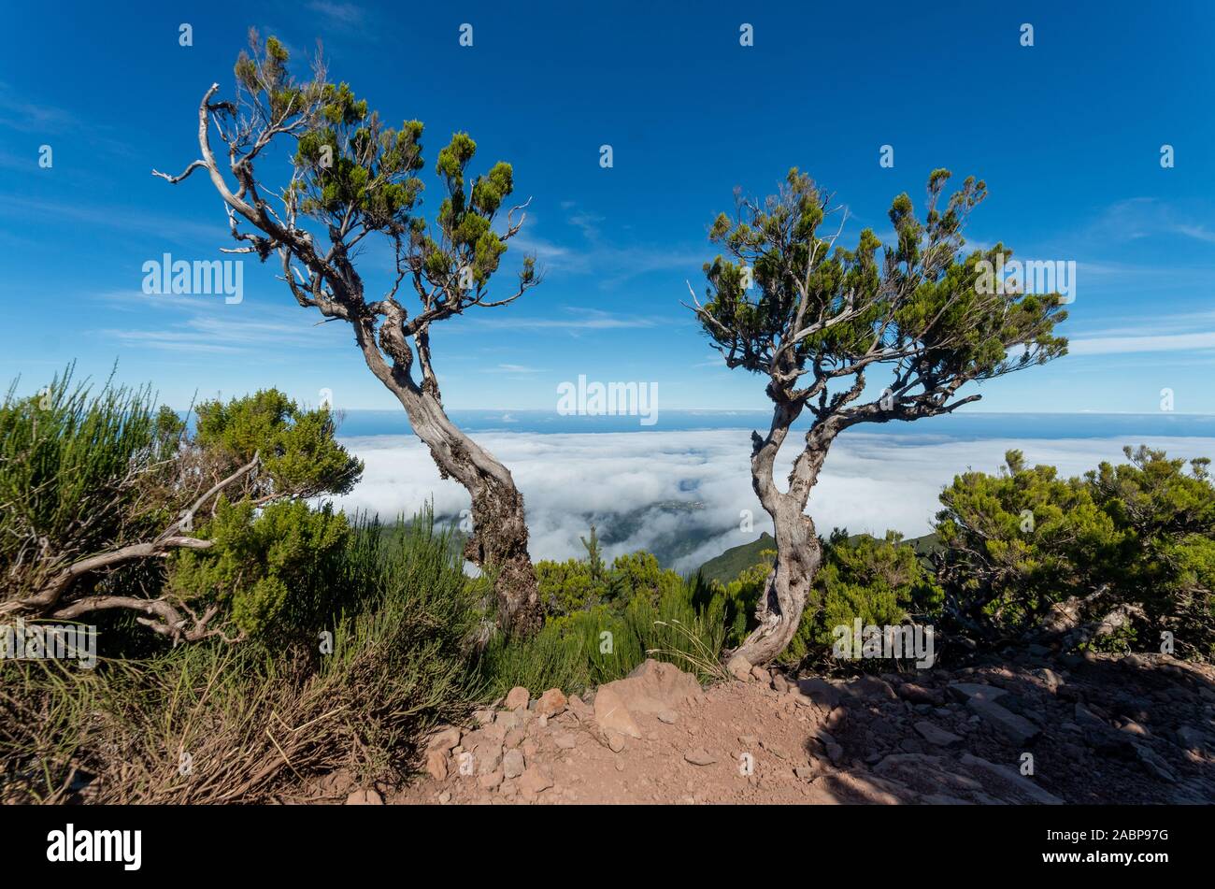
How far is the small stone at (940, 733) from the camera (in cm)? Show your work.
Edge pixels: (914, 722), (958, 743)
Physical span ~ 35.0 cm
Apparent span = sqrt((958 - 914)**2 + (743 - 722)**2) = 49 px
Focal length ~ 480 px
Distance from the camera = focal length * physical span / apparent span = 480 * 35.0 / 49 = 342.9 cm
